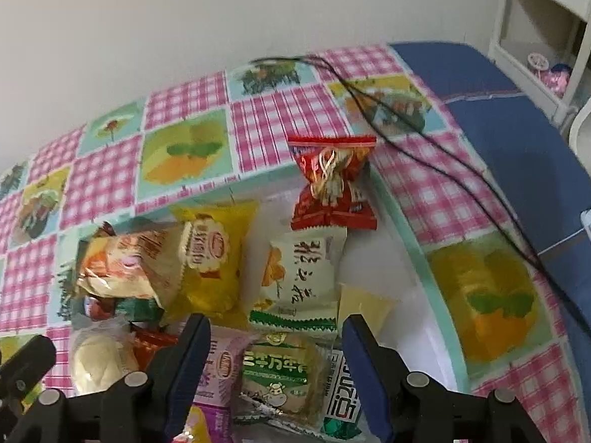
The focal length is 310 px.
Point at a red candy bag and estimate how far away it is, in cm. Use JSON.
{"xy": [332, 162], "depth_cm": 22.9}
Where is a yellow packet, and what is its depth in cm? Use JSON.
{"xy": [209, 289], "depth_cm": 20.6}
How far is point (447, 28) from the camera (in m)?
0.377
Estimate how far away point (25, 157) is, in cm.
43.3
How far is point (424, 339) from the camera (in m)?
0.200
